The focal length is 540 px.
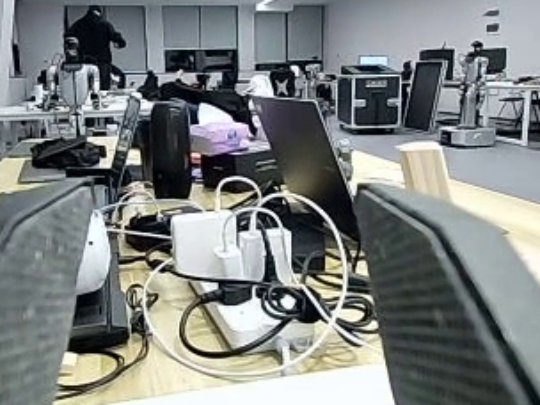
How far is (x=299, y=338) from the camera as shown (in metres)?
0.537

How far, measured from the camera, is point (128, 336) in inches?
21.63

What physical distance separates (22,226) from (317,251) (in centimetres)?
72.2

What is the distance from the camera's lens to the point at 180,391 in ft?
1.564

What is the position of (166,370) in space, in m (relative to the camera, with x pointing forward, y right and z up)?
(0.512, -0.100, -0.160)

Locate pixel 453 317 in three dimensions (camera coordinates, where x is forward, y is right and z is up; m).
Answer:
(0.067, 0.022, -0.014)

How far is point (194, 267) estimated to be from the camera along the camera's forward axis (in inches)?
24.70

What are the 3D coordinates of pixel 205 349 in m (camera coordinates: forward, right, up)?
(0.537, -0.065, -0.145)

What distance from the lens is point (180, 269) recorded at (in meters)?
0.635

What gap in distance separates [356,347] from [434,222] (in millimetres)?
504

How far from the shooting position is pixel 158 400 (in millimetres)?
446

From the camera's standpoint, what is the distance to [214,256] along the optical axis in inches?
24.44

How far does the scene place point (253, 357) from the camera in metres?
0.523

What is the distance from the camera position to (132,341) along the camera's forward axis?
55.5 centimetres

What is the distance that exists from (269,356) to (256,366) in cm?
2.1
